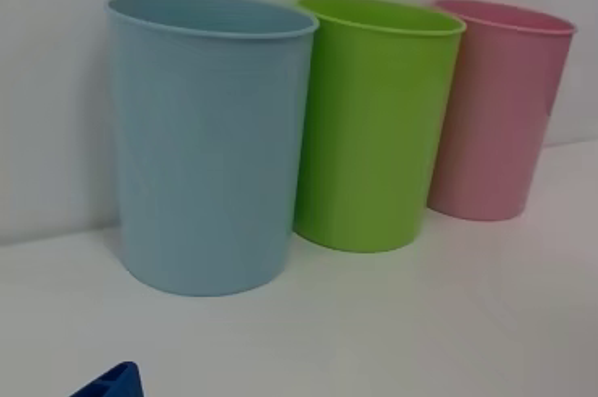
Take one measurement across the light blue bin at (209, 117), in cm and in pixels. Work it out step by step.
True span ≈ 14.4 cm
Opposite edges: (117, 143), (299, 143)
Span in the image = 299 − 117 = 182 px
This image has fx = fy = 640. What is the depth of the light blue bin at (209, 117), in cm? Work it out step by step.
Depth = focal length × true span / span in the image = 640 × 14.4 / 182 = 50.6 cm
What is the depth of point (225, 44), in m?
0.44
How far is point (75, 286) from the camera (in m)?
0.53
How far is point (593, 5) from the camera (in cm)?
91.8
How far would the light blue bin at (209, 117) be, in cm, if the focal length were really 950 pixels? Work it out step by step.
Depth = focal length × true span / span in the image = 950 × 14.4 / 182 = 75.2 cm
